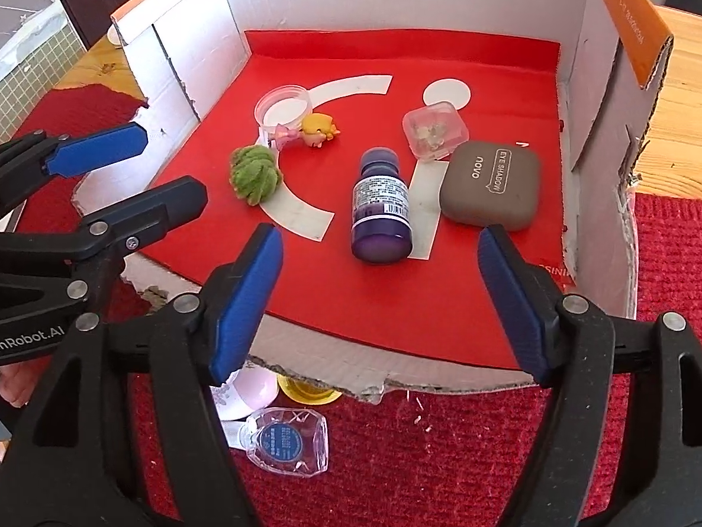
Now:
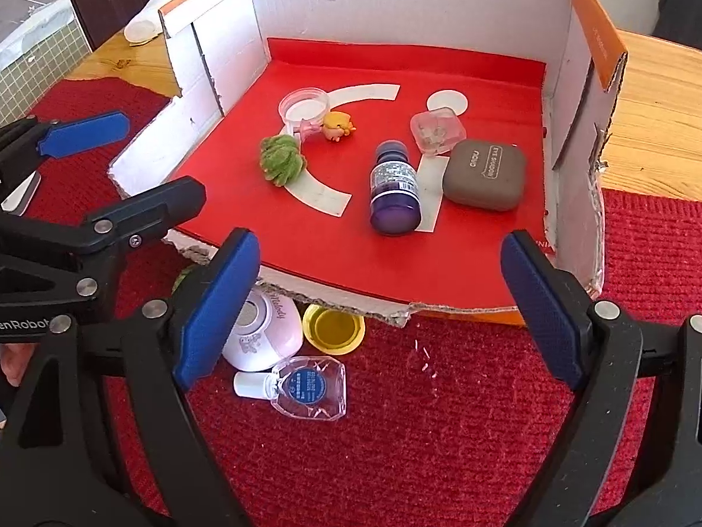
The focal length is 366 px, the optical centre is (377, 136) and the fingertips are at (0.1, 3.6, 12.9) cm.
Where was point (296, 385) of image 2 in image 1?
[271, 441]
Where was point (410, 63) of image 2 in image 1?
[404, 50]
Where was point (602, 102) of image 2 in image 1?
[636, 97]
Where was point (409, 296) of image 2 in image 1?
[397, 344]
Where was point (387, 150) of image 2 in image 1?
[373, 159]
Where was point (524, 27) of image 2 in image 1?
[532, 2]
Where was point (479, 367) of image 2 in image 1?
[480, 419]
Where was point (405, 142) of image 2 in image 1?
[395, 148]
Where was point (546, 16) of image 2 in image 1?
out of view
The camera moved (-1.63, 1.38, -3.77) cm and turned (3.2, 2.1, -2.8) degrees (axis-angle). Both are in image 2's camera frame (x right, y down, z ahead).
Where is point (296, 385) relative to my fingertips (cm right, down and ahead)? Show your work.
In image 1: (271, 441)
Lens distortion: too large to triangulate
Depth ≈ 13.3 cm
Right of the camera ≈ -3.6 cm
Down from the camera ≈ 11.1 cm
Offset = (right, down, depth) − fingertips = (-3.6, 11.1, 13.3) − (0.1, 3.6, 12.9) = (-3.7, 7.5, 0.4) cm
If I closed now, would that point be between the fingertips? no
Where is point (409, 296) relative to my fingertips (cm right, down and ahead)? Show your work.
In image 1: (397, 344)
Lens distortion: too large to triangulate
Depth ≈ 16.8 cm
Right of the camera ≈ 1.6 cm
Down from the camera ≈ 7.9 cm
Offset = (right, down, depth) − fingertips = (1.6, 7.9, 16.8) − (0.1, 3.6, 12.9) = (1.5, 4.3, 3.9) cm
If I closed now, would that point be between the fingertips? no
